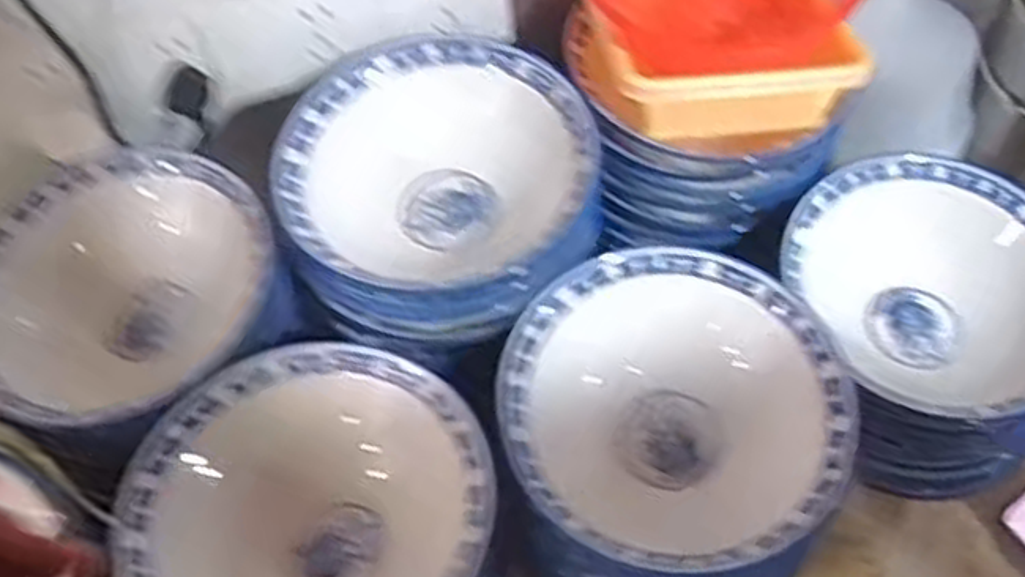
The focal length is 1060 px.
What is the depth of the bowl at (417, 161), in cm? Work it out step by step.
Endpoints: (270, 178), (599, 178)
Actual span: about 21.6 cm
Apparent span = 599 - 270 = 329 px
Depth = focal length * actual span / apparent span = 1060 * 21.6 / 329 = 69.6 cm
